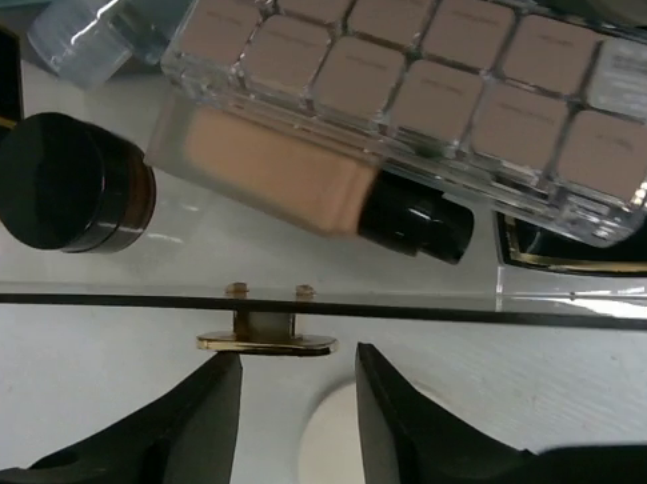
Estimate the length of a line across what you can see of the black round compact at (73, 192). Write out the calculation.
Physical span: about 4.3 cm
Edge pixels: (73, 119), (73, 251)
Span in the image = 251 - 119 = 132 px
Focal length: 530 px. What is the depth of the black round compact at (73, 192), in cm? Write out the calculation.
Depth = focal length * physical span / span in the image = 530 * 4.3 / 132 = 17.3 cm
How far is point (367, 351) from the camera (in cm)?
13.6
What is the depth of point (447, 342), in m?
0.255
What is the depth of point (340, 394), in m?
0.266
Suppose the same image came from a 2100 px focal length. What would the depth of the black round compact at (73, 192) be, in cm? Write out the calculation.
Depth = focal length * physical span / span in the image = 2100 * 4.3 / 132 = 68.4 cm
